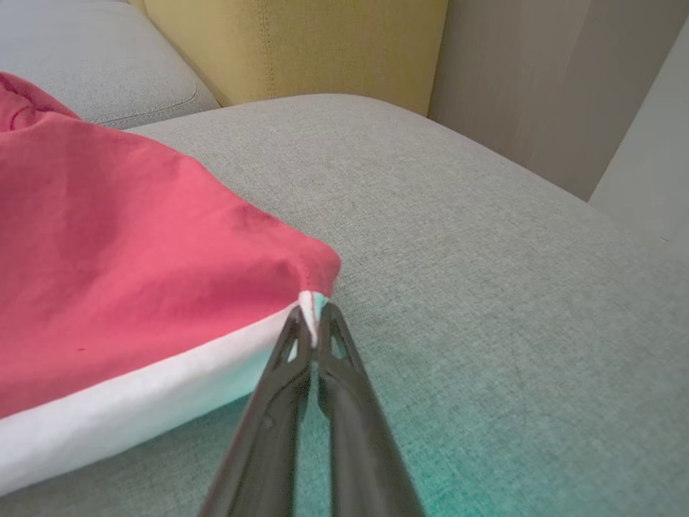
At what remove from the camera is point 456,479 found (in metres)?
0.105

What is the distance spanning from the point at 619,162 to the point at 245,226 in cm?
76.3

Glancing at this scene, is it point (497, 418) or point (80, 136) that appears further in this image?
point (80, 136)

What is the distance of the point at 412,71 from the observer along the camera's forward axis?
1.840 feet

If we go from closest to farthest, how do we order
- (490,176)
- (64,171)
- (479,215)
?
(64,171), (479,215), (490,176)

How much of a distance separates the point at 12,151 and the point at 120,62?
0.504m

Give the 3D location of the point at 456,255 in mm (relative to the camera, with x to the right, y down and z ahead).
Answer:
(54, -1, 179)

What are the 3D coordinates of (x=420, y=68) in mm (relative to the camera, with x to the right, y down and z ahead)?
(112, -285, 566)

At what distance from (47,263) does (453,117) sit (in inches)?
24.20

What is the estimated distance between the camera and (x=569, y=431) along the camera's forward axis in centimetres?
11.9

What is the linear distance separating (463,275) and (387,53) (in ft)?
1.489

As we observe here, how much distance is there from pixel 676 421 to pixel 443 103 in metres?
0.583

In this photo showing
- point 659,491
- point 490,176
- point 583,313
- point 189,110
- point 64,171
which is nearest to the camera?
point 659,491

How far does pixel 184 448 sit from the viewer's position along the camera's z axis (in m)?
0.103

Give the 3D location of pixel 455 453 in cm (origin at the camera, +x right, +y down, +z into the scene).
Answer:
(3.5, 6.2, 11.1)

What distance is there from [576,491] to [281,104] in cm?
36.0

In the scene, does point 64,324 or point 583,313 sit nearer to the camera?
point 64,324

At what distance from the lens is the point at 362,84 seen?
52.5cm

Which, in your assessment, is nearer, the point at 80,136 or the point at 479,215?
the point at 80,136

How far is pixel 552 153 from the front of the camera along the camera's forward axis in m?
0.571

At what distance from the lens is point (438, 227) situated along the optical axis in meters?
0.195

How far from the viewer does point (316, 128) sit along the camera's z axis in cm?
29.3

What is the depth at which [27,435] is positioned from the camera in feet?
0.279
